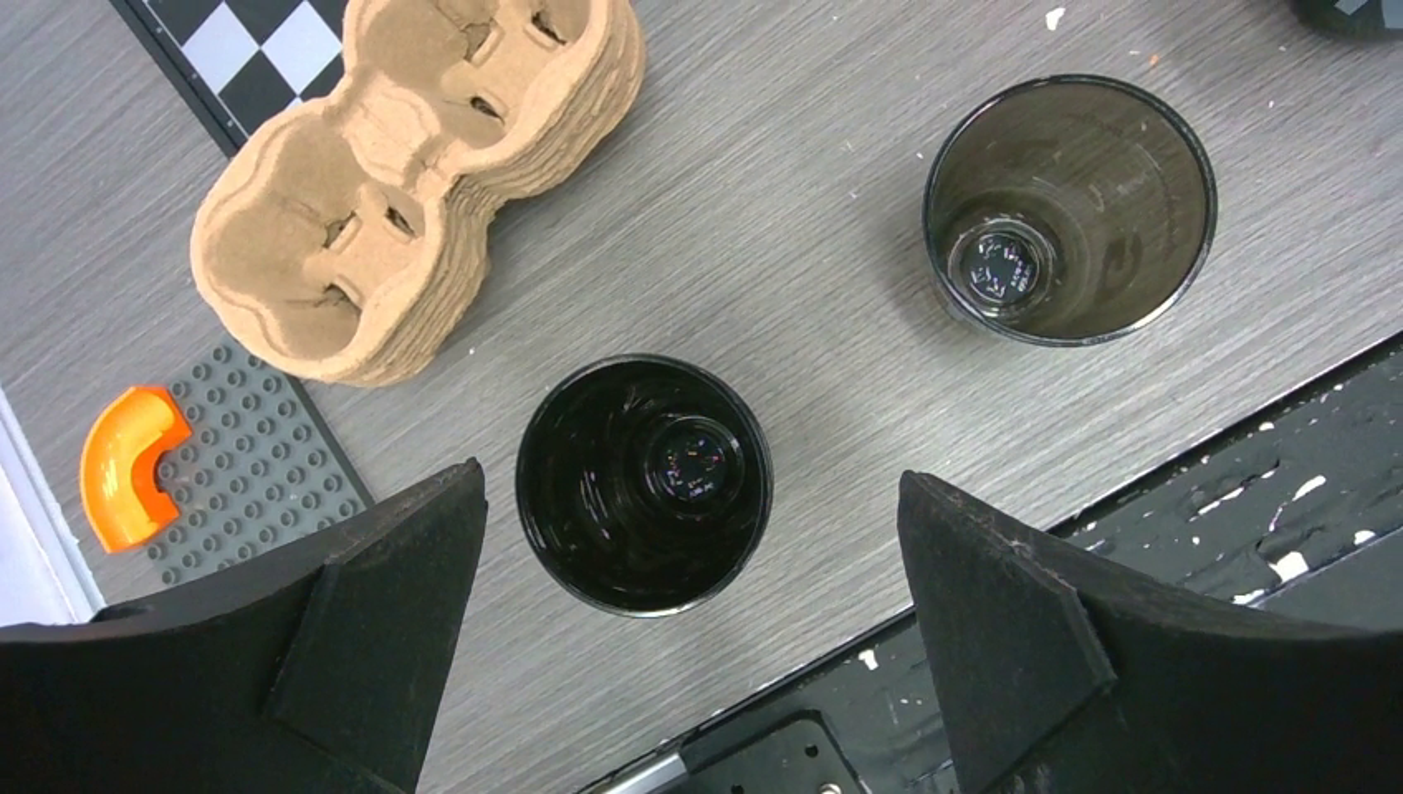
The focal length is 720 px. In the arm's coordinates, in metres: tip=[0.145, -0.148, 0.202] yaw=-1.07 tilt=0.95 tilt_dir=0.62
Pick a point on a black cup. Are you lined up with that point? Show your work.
Black cup: pixel (646, 487)
Where the gripper would land if lowered straight down: (761, 465)
Error right in the picture ~ -0.050 m
Error up in the picture ~ -0.009 m
Picture right, in the arm's axes = (cos(yaw), sin(yaw)) = (cos(-1.07), sin(-1.07)) = (0.480, -0.877)
Picture up, in the arm's axes = (-sin(yaw), cos(yaw)) = (0.877, 0.480)
Move = error right * picture right + error up * picture up = -0.050 * (0.480, -0.877) + (-0.009) * (0.877, 0.480) = (-0.032, 0.040) m
Goal = tip + move = (0.145, -0.148) + (-0.032, 0.040) = (0.113, -0.108) m
Length of the move = sqrt((-0.032)**2 + 0.040**2) = 0.051 m
Lined up (within 0.02 m)? 0.051 >= 0.02, so no
